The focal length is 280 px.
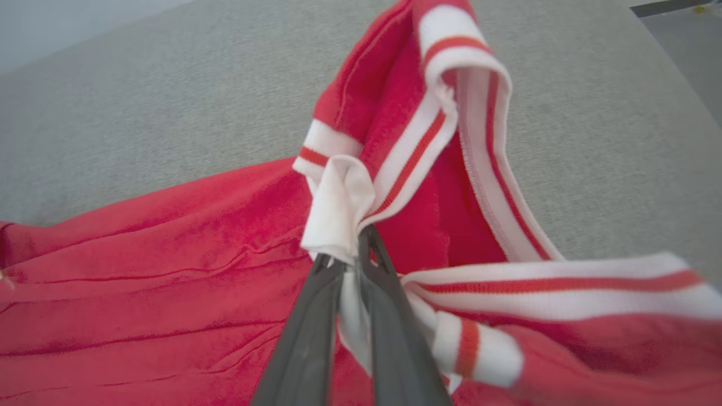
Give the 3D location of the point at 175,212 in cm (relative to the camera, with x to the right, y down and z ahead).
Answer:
(-12.2, -0.6, 17.5)

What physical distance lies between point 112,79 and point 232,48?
11.2 centimetres

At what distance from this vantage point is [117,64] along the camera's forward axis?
0.23 metres

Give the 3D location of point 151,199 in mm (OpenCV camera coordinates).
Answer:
(-143, -15, 181)

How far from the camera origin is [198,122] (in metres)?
0.20

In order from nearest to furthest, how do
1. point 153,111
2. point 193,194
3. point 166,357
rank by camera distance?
point 166,357, point 193,194, point 153,111

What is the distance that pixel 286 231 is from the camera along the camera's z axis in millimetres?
164

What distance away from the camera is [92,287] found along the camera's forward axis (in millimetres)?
171

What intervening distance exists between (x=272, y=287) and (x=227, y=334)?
0.118ft

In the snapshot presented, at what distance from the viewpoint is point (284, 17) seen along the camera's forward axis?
227mm

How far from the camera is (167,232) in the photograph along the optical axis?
0.17 meters

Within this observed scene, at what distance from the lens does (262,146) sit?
188mm

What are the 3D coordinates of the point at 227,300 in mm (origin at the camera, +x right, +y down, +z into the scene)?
(-78, 45, 157)

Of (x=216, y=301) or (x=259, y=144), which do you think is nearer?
(x=216, y=301)

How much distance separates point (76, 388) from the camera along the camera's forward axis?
15.2 centimetres

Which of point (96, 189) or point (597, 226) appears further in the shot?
point (96, 189)

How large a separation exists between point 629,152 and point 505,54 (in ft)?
0.35

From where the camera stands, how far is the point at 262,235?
0.541ft

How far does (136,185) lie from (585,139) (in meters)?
0.31

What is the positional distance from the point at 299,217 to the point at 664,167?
0.23 metres

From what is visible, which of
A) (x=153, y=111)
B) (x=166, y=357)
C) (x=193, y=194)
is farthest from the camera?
(x=153, y=111)

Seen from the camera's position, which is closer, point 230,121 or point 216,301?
point 216,301

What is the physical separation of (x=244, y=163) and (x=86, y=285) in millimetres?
132
